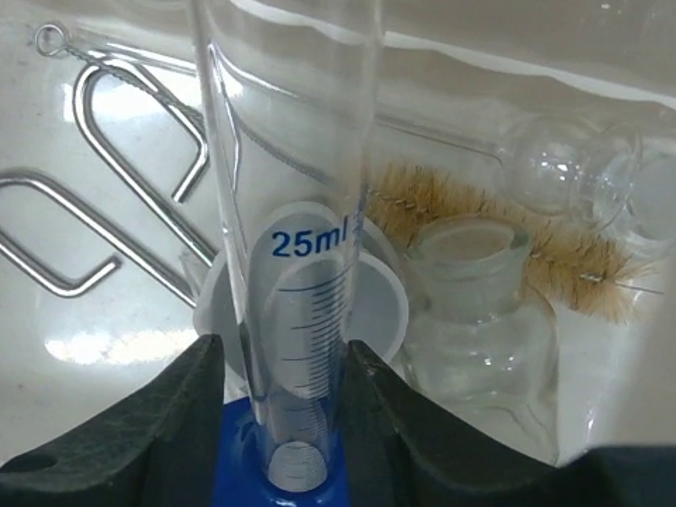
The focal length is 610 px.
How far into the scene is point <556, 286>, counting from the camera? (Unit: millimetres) Around 211 millimetres.
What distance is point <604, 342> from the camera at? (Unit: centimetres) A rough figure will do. Around 23 centimetres.
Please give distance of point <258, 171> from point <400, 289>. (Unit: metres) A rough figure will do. Around 0.07 metres.
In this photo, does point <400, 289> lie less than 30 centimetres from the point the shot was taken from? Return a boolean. True
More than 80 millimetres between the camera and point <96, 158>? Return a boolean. True
